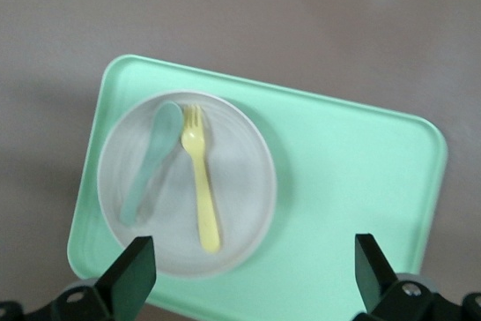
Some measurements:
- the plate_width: 19.7 cm
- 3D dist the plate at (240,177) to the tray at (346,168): 11.2 cm
